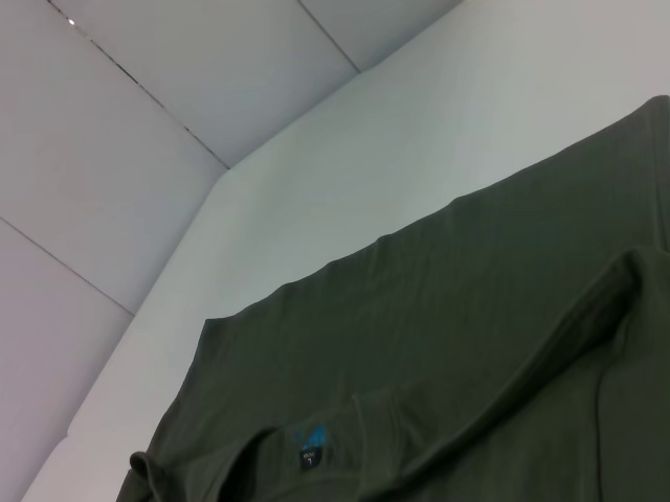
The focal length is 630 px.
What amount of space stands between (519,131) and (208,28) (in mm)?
702

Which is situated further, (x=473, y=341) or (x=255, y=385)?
(x=255, y=385)

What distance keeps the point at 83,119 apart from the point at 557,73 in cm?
84.2

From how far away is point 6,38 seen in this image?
3.453 feet

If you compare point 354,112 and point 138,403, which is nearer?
point 138,403

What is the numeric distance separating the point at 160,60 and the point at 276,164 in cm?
31.5

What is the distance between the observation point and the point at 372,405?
16.98 inches

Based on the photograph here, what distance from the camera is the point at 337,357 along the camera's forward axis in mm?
505

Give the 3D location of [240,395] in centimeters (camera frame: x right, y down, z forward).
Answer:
(-9.2, 13.1, 58.1)

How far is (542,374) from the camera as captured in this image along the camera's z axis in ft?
1.089

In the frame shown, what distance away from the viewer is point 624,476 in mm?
268

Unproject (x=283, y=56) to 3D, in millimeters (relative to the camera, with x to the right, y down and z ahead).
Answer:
(-97, -328, 1063)

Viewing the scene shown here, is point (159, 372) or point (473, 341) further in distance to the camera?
point (159, 372)

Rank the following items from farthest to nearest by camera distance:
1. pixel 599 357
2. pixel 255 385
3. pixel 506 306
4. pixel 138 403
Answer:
pixel 138 403 > pixel 255 385 > pixel 506 306 > pixel 599 357

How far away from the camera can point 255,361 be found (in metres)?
0.607

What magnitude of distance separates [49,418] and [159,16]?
0.668 meters

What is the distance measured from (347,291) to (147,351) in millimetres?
423

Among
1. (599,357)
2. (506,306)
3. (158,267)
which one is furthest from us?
(158,267)

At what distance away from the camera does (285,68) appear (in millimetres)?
1078

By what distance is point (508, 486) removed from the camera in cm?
30.8

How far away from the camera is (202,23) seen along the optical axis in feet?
3.492

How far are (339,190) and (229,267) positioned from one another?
0.209 m

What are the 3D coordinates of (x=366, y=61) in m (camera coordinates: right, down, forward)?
(0.041, -0.306, 1.015)
